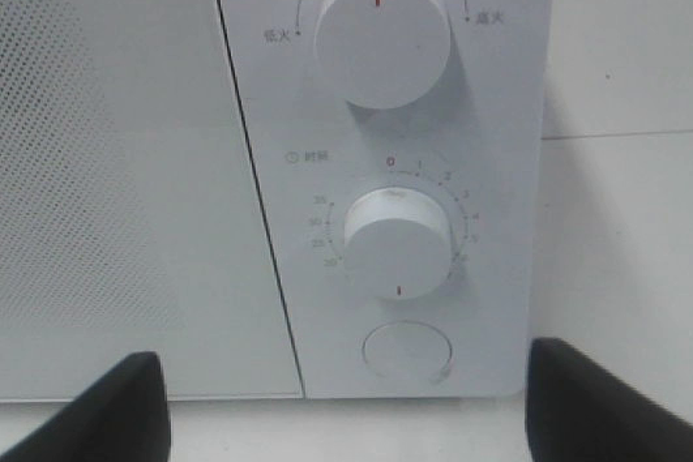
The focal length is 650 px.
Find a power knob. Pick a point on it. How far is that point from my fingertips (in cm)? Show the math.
Where the fingertips would meet: pixel (335, 389), depth ≈ 12.0 cm
Power knob: pixel (383, 29), depth ≈ 17.0 cm
Ahead = object depth - fingertip depth = 17.0 - 12.0 = 5.0 cm
Right of the fingertips ≈ 1.2 cm
Down from the fingertips ≈ -8.1 cm
Distance = sqrt(ahead^2 + right^2 + down^2) = sqrt(5.0^2 + 1.2^2 + (-8.1)^2) = 9.6 cm
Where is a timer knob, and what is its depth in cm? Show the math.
Location: (398, 242)
Opposite edges: (398, 187), (398, 299)
Apparent span = 299 - 187 = 112 px
Physical span ≈ 3.9 cm
Distance = focal length * physical span / apparent span = 650 * 3.9 / 112 = 22.6 cm
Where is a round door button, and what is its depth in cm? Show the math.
Location: (406, 351)
Opposite edges: (361, 350), (450, 354)
Apparent span = sqrt((450 - 361)^2 + (354 - 350)^2) = 89 px
Physical span ≈ 3.5 cm
Distance = focal length * physical span / apparent span = 650 * 3.5 / 89 = 25.6 cm
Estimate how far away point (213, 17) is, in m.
0.189
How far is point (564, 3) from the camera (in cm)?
67.5
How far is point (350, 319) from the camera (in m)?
0.254
